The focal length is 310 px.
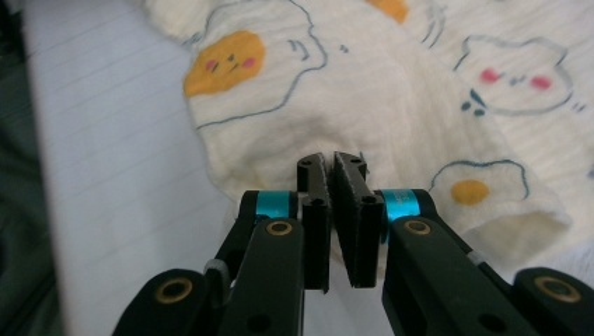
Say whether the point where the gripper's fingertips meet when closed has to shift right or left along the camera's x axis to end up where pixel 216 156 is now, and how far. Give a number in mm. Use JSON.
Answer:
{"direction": "left", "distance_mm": 44}

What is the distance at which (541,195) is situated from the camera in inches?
3.81

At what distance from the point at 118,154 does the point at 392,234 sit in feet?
0.513

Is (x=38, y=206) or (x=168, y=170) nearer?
(x=168, y=170)

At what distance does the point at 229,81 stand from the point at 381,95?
0.071m

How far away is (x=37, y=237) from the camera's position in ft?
0.882

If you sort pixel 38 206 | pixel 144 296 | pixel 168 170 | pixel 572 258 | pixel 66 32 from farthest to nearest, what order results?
1. pixel 38 206
2. pixel 66 32
3. pixel 168 170
4. pixel 572 258
5. pixel 144 296

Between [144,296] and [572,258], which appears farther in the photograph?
[572,258]

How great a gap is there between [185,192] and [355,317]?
0.320 feet

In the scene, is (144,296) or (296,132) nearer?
(144,296)

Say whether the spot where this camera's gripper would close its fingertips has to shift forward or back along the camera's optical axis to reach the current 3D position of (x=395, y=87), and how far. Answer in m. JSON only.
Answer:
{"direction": "forward", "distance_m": 0.020}

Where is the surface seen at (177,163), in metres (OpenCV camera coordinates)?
(-0.063, -0.002, 0.160)

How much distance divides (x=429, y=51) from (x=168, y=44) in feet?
0.506

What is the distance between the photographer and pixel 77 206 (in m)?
0.159

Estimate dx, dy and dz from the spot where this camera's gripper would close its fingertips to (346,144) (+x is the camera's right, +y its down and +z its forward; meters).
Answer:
(0.011, -0.016, 0.009)

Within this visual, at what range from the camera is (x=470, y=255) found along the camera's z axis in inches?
2.52

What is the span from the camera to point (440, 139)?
0.120 metres

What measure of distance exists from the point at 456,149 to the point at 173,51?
0.170 meters

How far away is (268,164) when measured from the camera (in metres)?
0.126

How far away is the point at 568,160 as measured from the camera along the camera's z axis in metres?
0.134

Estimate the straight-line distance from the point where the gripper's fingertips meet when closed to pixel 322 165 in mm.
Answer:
13

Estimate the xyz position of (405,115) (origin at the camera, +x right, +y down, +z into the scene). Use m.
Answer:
(0.046, -0.022, 0.129)

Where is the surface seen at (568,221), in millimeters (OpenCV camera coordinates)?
(108, 22, 120)

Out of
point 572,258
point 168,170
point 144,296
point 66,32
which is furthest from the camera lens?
point 66,32

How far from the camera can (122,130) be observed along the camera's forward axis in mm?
172

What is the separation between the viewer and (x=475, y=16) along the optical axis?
0.553ft

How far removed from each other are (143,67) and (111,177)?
0.072 meters
